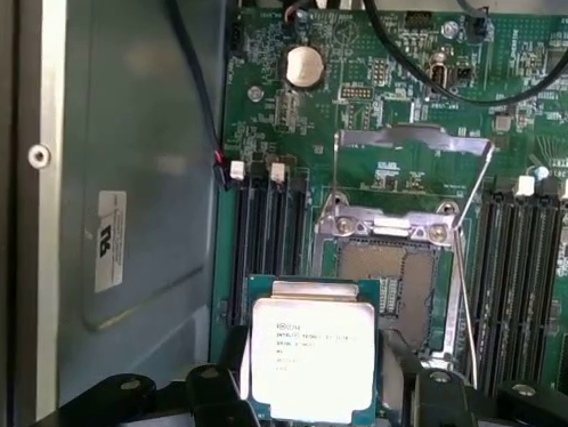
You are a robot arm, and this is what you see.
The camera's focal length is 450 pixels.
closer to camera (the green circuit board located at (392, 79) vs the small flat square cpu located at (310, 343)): small flat square cpu
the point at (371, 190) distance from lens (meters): 0.23
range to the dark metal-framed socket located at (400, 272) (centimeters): 23
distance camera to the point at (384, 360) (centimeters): 14
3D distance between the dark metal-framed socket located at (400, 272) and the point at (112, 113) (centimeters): 16
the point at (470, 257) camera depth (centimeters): 22
